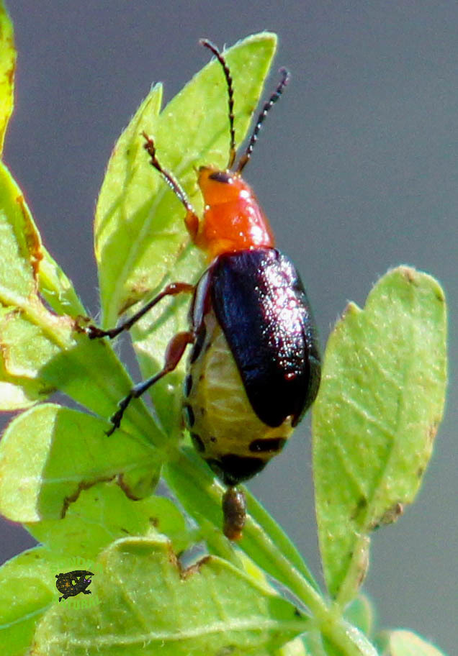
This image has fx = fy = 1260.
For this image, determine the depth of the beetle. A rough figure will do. 3 cm.
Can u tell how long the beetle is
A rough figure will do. 1 cm.
